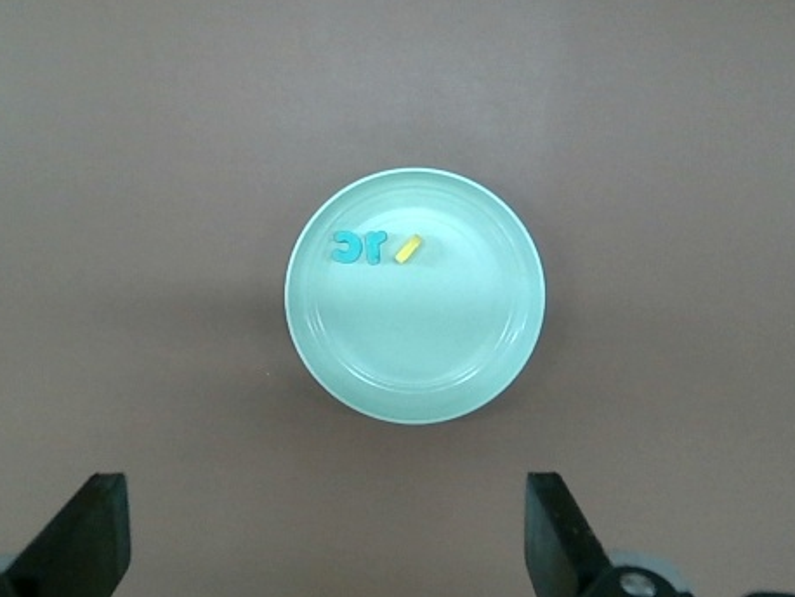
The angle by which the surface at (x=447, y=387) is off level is 27 deg.
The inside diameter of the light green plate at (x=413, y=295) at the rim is 0.185 meters.
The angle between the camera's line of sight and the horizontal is 80 deg.
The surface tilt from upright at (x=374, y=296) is 89 deg.
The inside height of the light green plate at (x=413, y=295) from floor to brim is 0.018 meters.
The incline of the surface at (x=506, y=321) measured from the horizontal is 22 deg.
